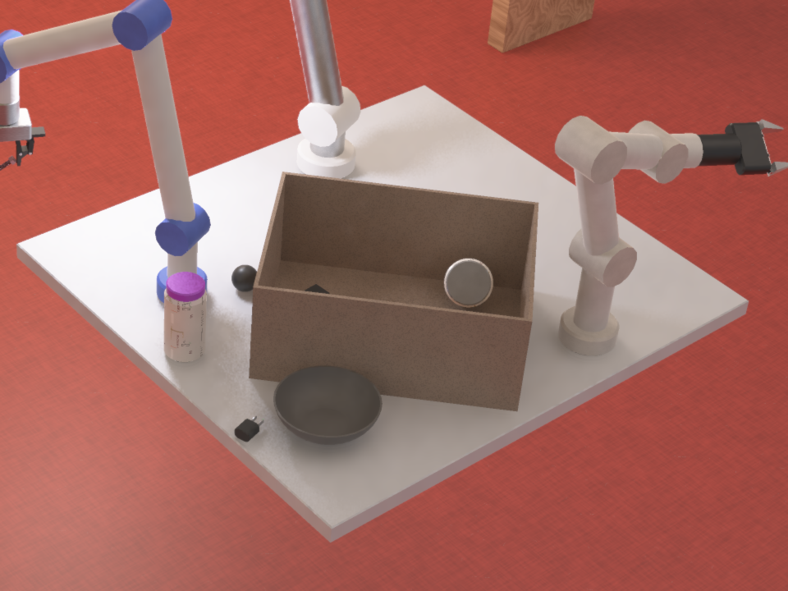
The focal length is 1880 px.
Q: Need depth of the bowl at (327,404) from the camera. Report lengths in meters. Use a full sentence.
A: The photo places the bowl at (327,404) at a depth of 2.75 m.
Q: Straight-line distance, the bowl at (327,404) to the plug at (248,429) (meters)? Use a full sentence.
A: In the real scene, the bowl at (327,404) and the plug at (248,429) are separated by 0.14 m, point to point.
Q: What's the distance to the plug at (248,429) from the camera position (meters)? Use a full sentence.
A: Judging by eye, the plug at (248,429) is 2.67 m from the camera.
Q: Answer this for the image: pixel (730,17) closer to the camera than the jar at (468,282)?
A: no
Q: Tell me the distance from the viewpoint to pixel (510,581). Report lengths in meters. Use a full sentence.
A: From the viewpoint of this photo, pixel (510,581) is 3.54 m away.
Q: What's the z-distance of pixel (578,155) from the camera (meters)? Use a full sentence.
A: The estimated depth of pixel (578,155) from the camera is 2.64 m.
